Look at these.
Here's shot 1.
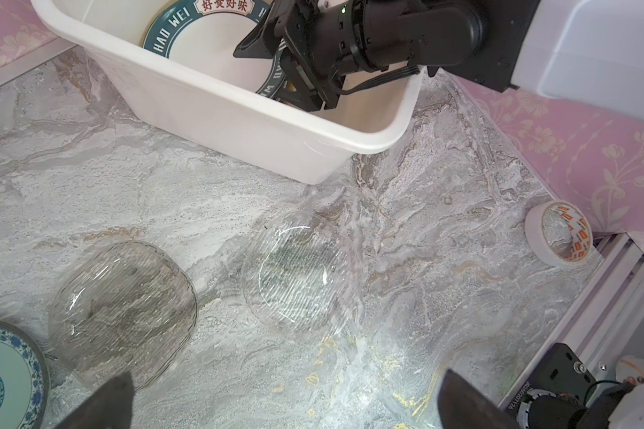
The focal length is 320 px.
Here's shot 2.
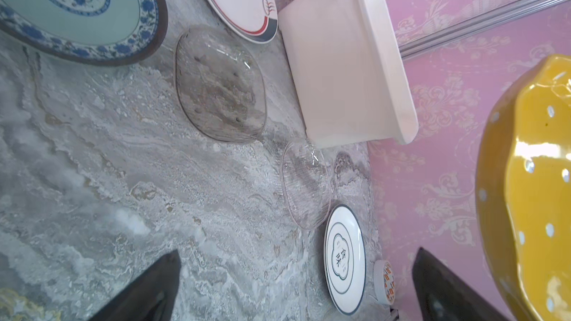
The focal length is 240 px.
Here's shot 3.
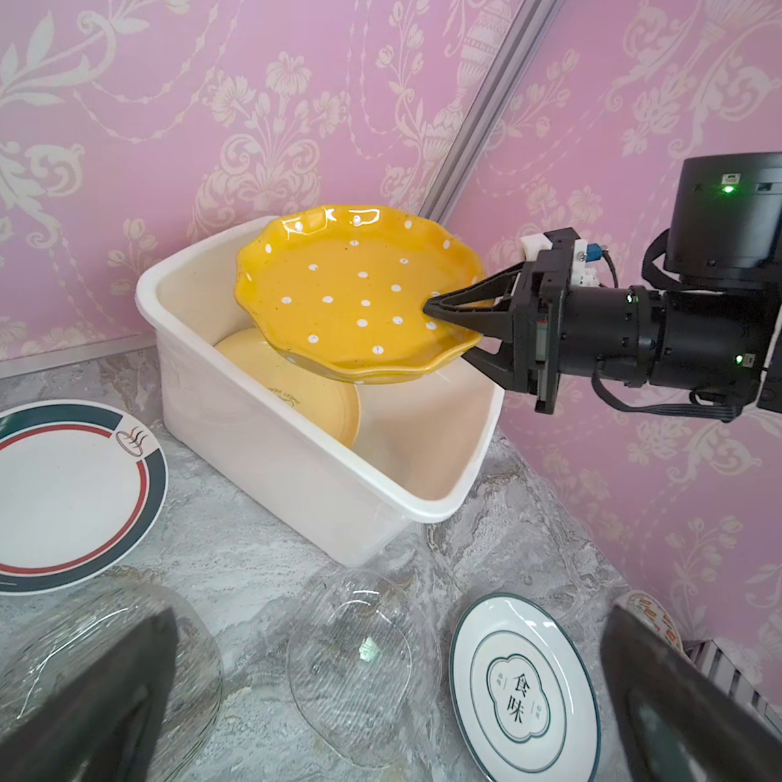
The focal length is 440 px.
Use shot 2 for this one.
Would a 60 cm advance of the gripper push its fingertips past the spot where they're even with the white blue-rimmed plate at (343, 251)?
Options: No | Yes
Yes
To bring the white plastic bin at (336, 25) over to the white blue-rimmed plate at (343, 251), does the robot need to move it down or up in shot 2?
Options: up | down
down
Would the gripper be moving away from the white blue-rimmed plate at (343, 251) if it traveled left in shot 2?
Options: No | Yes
Yes
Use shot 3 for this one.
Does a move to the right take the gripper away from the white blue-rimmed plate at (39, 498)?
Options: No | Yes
Yes
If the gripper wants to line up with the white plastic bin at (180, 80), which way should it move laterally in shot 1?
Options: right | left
left
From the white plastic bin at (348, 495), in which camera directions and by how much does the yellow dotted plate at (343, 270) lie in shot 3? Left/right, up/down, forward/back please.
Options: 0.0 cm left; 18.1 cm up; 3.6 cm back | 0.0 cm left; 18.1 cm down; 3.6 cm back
0.0 cm left; 18.1 cm up; 3.6 cm back
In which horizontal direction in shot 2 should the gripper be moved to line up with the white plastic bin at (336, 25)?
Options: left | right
right
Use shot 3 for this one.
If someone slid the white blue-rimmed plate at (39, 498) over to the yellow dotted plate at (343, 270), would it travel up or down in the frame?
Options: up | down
up
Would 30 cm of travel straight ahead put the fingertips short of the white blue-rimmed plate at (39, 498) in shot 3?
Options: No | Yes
No
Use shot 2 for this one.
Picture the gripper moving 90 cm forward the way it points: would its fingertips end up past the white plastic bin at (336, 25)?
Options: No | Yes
Yes
